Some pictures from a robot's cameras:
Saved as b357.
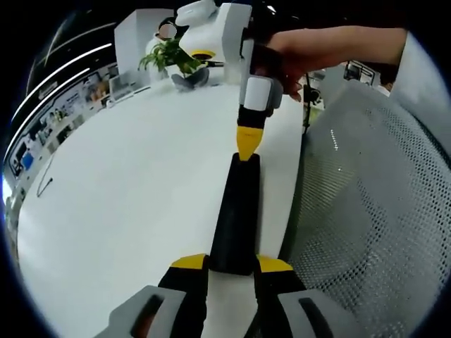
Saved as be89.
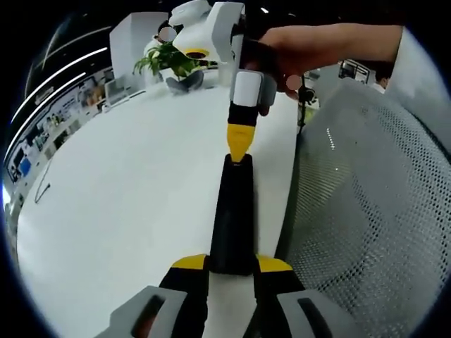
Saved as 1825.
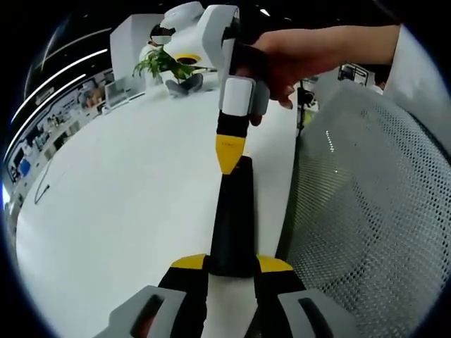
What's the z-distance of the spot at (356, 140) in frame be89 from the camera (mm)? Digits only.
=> 129
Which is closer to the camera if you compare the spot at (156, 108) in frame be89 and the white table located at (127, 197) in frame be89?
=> white table located at (127, 197) in frame be89
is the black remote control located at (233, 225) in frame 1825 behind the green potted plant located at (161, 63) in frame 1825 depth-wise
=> no
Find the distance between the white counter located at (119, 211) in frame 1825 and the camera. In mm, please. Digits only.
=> 154
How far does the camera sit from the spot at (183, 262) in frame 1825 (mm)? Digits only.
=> 86
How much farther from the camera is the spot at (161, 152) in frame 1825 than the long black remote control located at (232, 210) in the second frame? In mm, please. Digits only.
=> 100
